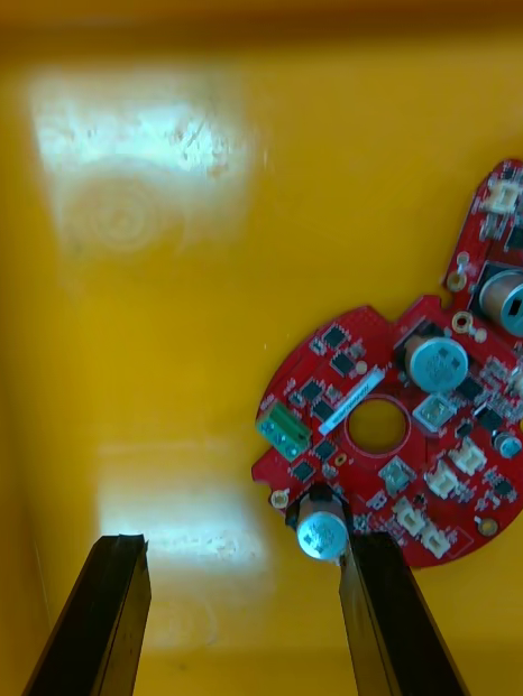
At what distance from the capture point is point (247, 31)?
0.125 meters

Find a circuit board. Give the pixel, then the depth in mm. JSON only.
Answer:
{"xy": [333, 380], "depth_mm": 145}

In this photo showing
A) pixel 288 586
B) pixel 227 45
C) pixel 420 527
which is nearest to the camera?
pixel 227 45

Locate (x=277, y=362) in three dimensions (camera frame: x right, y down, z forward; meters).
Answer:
(0.005, 0.005, 0.149)

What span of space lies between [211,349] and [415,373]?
0.065 meters

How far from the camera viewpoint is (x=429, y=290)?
0.143 metres

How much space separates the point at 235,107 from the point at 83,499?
0.144m

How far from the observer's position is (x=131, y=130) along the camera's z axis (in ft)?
0.429

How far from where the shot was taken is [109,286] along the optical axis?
0.142 m

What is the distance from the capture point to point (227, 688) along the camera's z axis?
0.594 ft

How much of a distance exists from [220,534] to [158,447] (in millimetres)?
41

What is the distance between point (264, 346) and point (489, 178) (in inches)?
3.29

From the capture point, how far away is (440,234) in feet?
0.457

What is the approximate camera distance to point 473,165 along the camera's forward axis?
134mm

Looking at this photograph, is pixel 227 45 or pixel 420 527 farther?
pixel 420 527

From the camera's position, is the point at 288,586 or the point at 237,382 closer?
the point at 237,382

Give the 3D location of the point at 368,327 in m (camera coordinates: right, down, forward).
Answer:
(0.034, -0.006, 0.142)

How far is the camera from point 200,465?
0.519 feet
